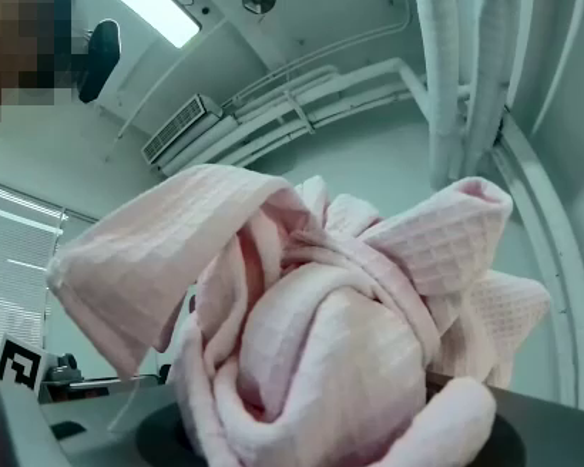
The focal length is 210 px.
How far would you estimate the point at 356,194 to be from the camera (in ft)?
5.364

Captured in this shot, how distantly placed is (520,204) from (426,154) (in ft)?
2.800

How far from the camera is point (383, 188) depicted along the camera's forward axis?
1.537m

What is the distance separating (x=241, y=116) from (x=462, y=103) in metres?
1.673

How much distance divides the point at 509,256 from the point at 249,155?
220.3cm

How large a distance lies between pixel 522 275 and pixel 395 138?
1.411 metres

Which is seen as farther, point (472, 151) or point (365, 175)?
point (365, 175)

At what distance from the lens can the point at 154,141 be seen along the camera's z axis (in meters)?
1.887

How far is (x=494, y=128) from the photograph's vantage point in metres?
0.715

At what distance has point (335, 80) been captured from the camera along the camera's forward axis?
4.632ft

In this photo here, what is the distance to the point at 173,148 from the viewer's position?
1.930m

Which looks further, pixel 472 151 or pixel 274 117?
pixel 274 117

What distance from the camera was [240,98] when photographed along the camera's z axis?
6.044ft

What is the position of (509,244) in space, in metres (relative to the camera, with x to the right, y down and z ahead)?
(1.362, 0.027, 0.965)

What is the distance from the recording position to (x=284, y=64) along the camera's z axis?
165.2 cm

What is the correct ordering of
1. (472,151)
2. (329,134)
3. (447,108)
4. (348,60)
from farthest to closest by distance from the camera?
(329,134) → (348,60) → (472,151) → (447,108)

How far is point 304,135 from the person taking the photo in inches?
85.92

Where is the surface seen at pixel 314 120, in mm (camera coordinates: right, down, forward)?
(163, -938, 1696)

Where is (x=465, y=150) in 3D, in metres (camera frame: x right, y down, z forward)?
(0.944, -0.500, 0.955)

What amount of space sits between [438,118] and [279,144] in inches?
53.80

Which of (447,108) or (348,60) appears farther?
(348,60)

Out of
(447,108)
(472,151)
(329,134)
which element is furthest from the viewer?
(329,134)

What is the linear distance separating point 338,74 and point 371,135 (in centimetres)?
59.7
